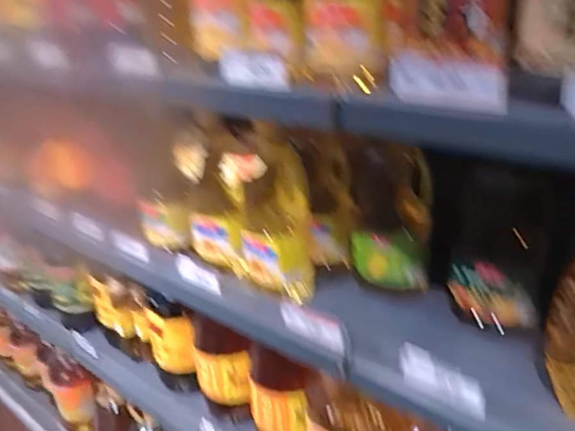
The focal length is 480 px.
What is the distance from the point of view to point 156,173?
0.841 meters

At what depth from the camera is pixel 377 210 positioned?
777 mm

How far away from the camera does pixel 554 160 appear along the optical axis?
0.378m

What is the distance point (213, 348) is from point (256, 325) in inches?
12.00

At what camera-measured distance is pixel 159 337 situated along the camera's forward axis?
1.088 m

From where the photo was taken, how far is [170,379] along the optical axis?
45.36 inches

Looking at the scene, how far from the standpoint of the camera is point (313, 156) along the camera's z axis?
0.769m

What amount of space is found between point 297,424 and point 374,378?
1.042 feet

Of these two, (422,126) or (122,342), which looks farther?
(122,342)

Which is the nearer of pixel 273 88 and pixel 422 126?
pixel 422 126

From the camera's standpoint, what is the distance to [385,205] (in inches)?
30.03

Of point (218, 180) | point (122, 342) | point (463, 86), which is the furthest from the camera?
point (122, 342)

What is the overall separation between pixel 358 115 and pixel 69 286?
3.499 ft

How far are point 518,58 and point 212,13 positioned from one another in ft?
1.261

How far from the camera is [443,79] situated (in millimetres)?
416

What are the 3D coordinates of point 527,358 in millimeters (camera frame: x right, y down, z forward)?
(307, 182, 610)

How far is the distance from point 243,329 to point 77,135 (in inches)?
21.26

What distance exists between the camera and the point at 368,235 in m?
0.730

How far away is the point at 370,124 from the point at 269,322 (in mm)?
355

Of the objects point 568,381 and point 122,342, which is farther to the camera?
point 122,342

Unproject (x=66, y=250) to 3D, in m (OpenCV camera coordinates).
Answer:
(-0.542, 0.085, 1.223)

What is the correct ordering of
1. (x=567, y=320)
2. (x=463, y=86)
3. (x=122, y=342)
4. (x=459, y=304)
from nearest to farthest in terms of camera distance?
(x=463, y=86) → (x=567, y=320) → (x=459, y=304) → (x=122, y=342)

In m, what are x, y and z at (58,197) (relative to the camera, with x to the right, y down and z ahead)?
(-0.504, -0.040, 1.089)
